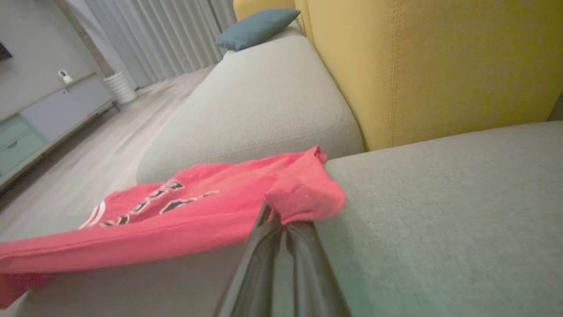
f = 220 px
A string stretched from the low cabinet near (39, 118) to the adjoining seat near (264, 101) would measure 238 cm.
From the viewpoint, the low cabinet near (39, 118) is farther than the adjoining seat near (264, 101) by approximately 121 cm.
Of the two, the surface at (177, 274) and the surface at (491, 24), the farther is the surface at (491, 24).
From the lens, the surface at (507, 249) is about 15 cm away.
